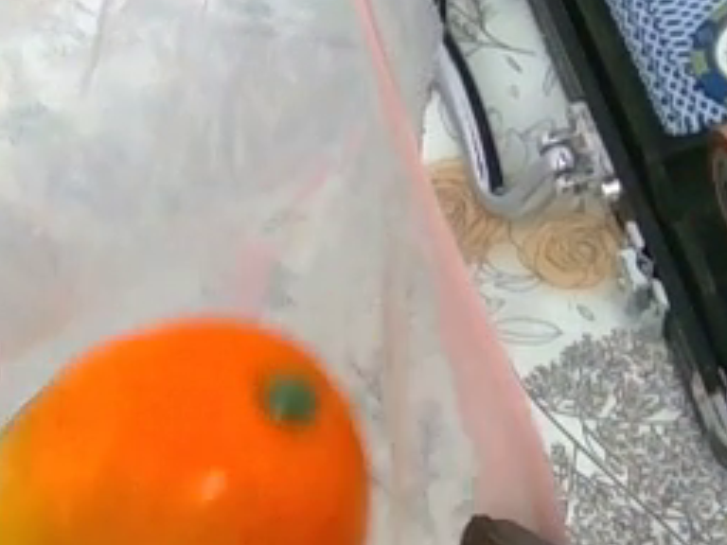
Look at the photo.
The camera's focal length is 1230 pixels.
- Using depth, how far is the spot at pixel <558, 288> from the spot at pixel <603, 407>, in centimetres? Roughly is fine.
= 4
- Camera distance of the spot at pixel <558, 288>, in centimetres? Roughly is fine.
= 39
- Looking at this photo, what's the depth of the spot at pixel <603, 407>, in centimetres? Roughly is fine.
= 37
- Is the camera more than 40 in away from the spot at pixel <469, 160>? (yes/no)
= no
